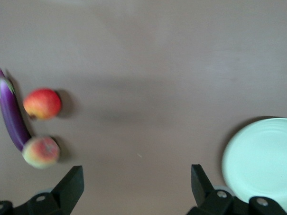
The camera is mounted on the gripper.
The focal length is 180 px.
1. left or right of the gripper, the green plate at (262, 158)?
right
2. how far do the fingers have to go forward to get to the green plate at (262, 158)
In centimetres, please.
25.4
